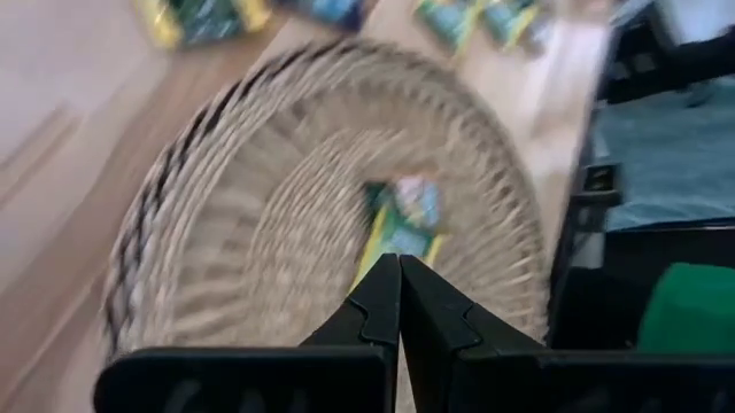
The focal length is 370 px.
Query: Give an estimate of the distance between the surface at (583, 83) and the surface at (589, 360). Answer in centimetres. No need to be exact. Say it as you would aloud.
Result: Fifty-three centimetres.
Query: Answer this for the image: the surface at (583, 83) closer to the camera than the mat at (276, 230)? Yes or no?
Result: No.
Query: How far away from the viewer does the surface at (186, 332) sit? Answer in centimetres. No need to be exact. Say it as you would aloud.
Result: Nineteen centimetres.
